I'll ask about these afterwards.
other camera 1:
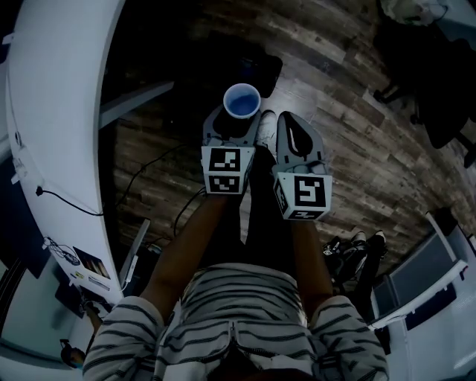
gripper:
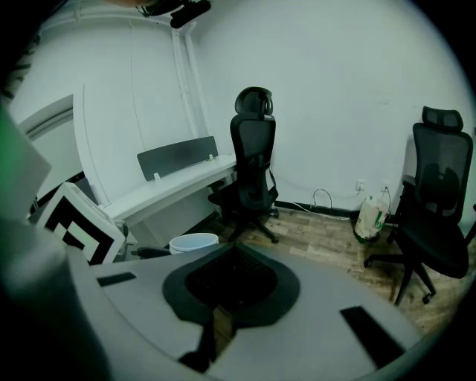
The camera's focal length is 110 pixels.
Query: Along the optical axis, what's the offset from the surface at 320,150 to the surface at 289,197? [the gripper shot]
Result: ~15.8 inches.
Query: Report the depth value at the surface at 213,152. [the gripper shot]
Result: ~48.8 inches.
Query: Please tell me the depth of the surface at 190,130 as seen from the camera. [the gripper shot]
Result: ~44.7 inches.
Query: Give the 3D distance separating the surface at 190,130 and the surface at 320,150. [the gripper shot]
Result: ~52.7 inches.
